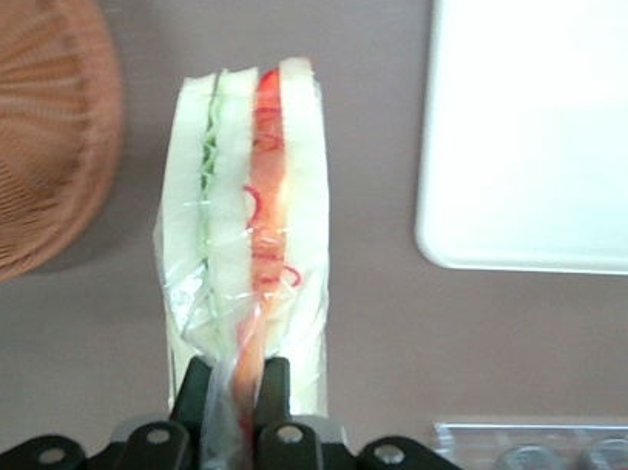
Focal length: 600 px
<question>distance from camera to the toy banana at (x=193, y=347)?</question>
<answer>No toy banana in this image</answer>
